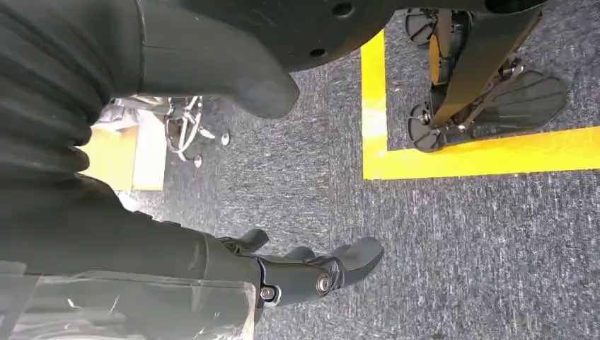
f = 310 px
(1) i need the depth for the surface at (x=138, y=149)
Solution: 52.9in.
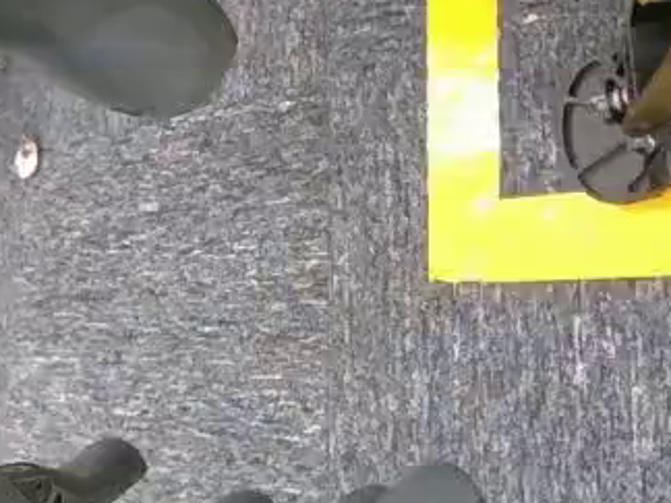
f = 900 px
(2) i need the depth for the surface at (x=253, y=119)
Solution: 33.2in.
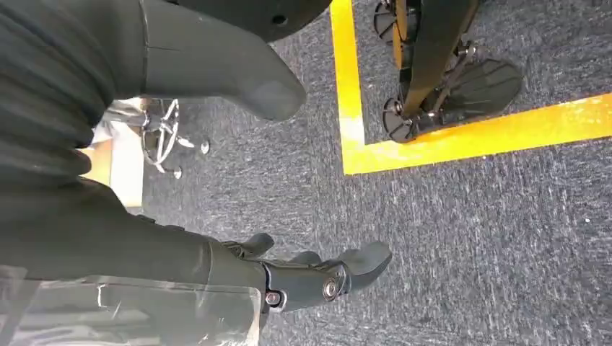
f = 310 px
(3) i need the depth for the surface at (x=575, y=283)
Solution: 18.4in.
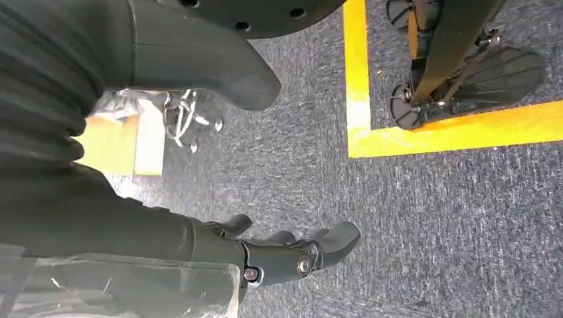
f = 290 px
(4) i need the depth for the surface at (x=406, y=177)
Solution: 23.6in.
